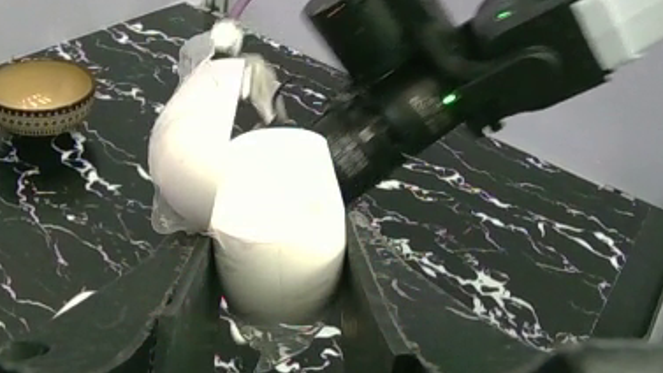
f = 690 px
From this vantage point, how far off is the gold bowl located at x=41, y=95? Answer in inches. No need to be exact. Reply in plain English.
The distance between the lens and the gold bowl located at x=41, y=95 is 28 inches.
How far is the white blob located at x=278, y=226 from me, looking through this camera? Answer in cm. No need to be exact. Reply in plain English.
The depth of the white blob located at x=278, y=226 is 11 centimeters.
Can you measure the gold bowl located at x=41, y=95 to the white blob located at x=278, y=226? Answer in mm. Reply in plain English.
The segment joining the gold bowl located at x=41, y=95 and the white blob located at x=278, y=226 has a length of 650 millimeters.
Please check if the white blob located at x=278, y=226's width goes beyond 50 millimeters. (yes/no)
No
